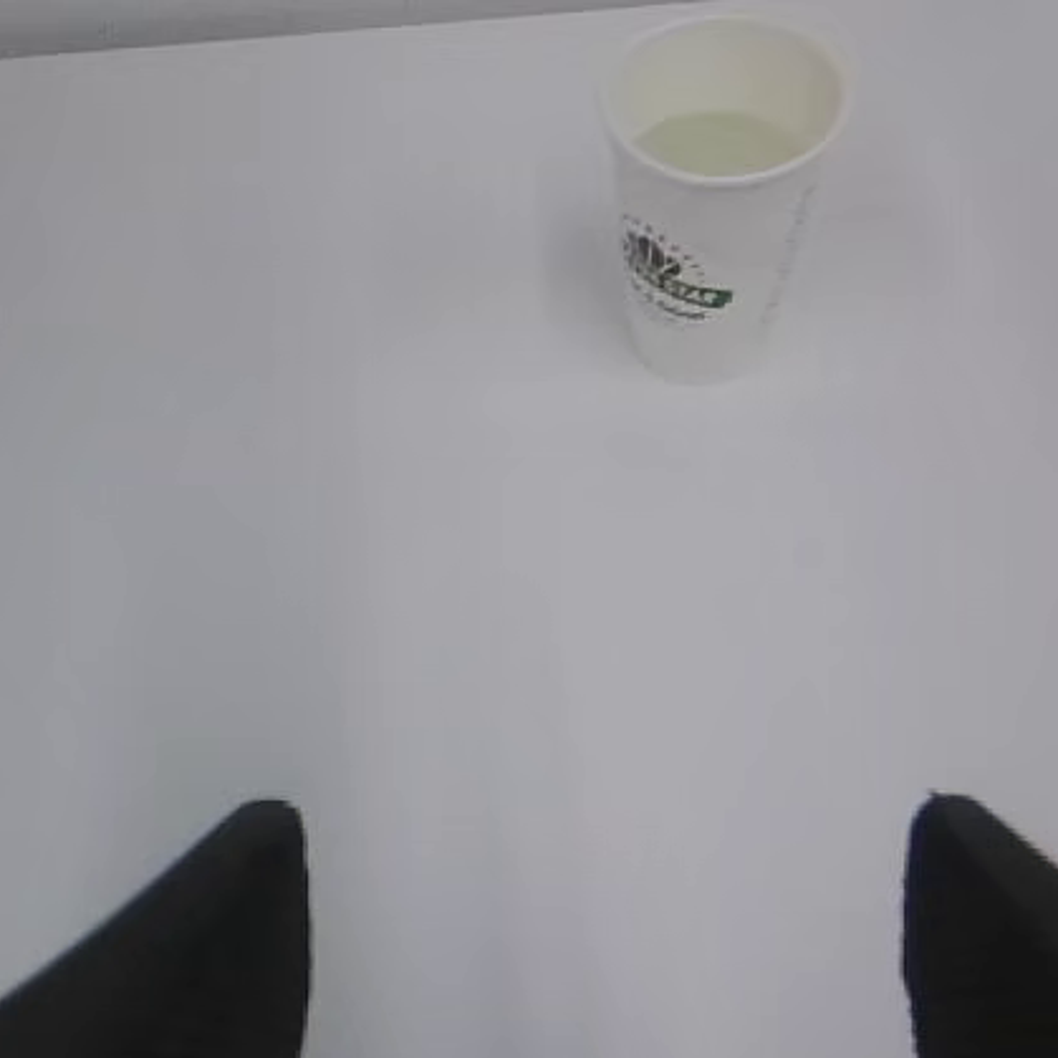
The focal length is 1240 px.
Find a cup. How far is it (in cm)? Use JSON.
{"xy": [725, 107], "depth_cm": 47.5}
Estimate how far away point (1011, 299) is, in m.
0.521
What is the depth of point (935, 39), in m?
0.614
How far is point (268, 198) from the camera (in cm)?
56.4
